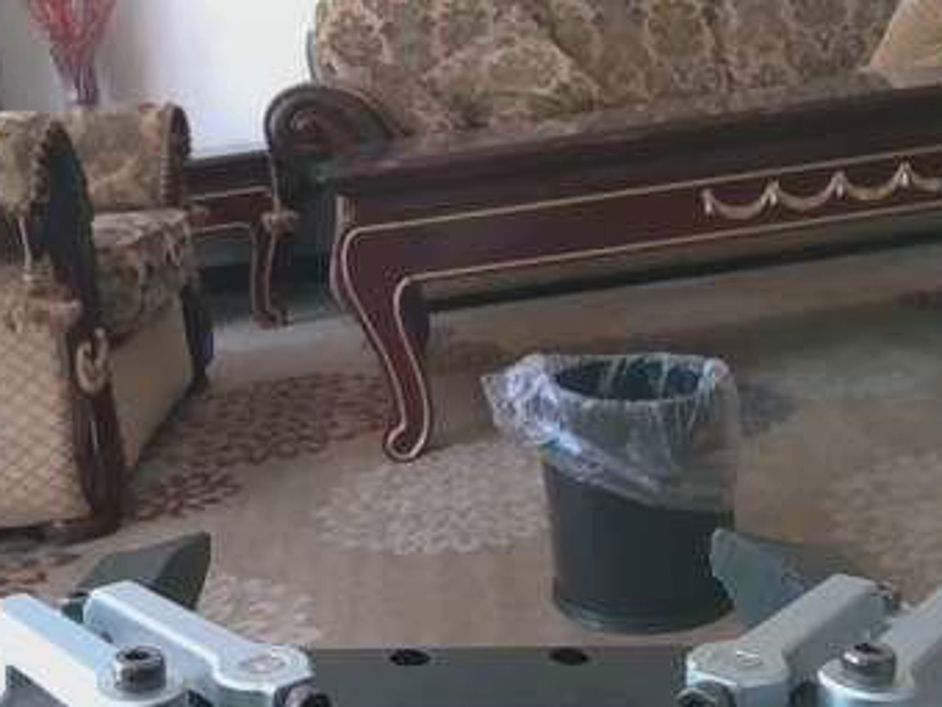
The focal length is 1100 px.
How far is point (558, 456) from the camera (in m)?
1.205
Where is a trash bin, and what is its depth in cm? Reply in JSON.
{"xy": [635, 433], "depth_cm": 116.6}
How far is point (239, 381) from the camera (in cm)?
257.6
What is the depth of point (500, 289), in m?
2.930
